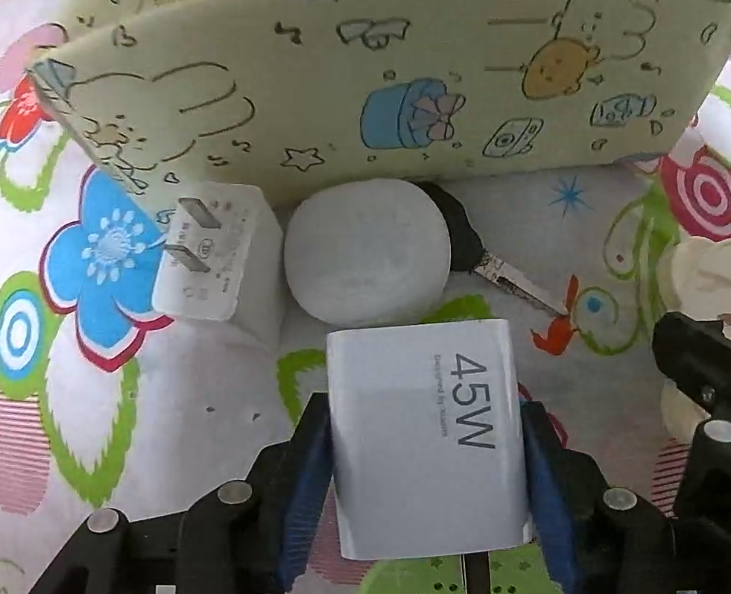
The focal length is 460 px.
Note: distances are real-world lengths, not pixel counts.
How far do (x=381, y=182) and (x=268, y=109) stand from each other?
4.8 centimetres

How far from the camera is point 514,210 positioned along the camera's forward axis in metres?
0.162

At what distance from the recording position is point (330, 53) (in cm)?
9.2

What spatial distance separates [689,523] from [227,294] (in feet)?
0.377

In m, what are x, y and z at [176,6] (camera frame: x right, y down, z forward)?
(-0.041, -0.058, 0.074)

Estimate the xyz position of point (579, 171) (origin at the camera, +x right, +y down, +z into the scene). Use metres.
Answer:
(0.085, -0.051, 0.164)

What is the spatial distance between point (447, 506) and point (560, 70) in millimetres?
113

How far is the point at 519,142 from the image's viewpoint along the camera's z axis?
0.136 metres

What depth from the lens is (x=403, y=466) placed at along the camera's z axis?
0.099 meters

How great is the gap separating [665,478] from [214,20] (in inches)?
7.62

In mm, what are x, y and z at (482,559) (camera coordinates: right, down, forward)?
(28, 67, 99)

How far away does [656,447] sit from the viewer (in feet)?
0.440

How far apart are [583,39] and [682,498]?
4.12 inches

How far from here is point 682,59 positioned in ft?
0.310

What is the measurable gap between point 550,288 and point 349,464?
96 mm

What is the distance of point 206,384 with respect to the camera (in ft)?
0.504

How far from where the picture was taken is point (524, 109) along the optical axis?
0.389 ft

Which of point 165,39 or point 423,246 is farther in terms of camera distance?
point 423,246

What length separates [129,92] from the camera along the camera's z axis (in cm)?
9.2

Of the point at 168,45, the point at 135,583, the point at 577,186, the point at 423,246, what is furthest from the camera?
the point at 577,186

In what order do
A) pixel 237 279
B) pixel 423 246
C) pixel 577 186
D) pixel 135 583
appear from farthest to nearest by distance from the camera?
pixel 577 186
pixel 423 246
pixel 237 279
pixel 135 583

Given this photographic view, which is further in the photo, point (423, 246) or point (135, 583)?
point (423, 246)

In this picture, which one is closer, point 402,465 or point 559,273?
point 402,465
